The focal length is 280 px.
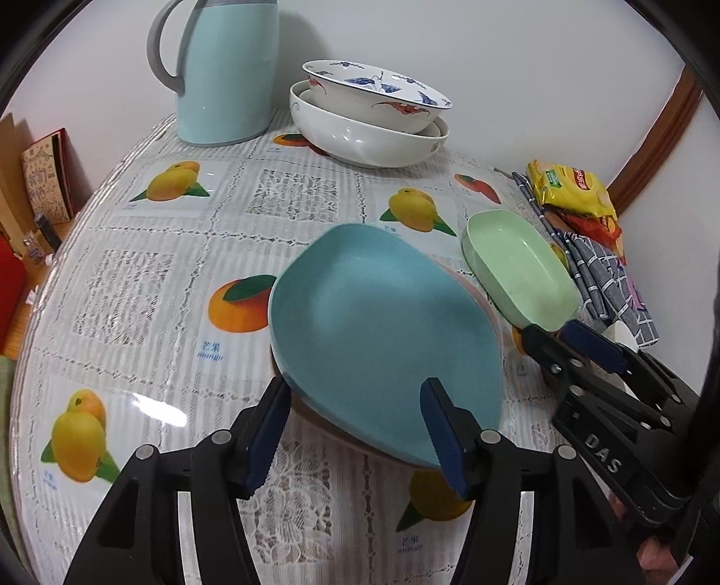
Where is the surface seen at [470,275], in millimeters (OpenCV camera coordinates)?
(108, -35, 242)

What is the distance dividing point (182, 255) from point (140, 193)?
0.112 m

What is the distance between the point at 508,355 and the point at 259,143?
344 millimetres

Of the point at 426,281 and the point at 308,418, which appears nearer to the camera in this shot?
the point at 308,418

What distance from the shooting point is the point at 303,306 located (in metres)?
0.144

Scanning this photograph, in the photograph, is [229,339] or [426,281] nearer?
[229,339]

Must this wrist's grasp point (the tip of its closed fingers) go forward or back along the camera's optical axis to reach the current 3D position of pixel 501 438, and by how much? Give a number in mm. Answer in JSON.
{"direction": "back", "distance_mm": 60}

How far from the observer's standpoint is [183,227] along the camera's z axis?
18.6 centimetres

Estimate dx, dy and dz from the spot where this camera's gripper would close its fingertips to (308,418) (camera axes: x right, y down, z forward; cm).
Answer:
(-2.6, 2.3, 1.3)

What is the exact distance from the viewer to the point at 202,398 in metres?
0.137

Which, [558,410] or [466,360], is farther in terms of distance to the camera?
[466,360]

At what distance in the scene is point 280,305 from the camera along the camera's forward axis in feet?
0.439

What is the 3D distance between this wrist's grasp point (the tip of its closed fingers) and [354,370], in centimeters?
1.1

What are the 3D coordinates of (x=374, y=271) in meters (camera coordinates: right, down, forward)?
(0.013, -0.027, 0.179)

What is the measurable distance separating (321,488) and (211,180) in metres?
0.269

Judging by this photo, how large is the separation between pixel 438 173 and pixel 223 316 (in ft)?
1.044

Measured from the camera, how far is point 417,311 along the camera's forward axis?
17.5cm

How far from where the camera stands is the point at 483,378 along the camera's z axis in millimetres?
156

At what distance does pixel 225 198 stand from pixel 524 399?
311mm

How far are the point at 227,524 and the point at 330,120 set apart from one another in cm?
28.0

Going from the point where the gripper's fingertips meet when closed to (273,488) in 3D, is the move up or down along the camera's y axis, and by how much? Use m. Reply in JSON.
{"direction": "down", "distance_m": 0.061}

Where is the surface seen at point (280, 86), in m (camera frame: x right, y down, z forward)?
(-0.112, -0.340, 0.300)

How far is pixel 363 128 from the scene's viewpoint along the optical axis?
0.688 ft

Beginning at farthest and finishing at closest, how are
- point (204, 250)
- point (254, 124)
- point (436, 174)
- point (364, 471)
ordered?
point (436, 174), point (254, 124), point (204, 250), point (364, 471)

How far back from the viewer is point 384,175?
0.287 m

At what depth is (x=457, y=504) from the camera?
0.141 metres

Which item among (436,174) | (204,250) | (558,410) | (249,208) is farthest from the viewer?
(436,174)
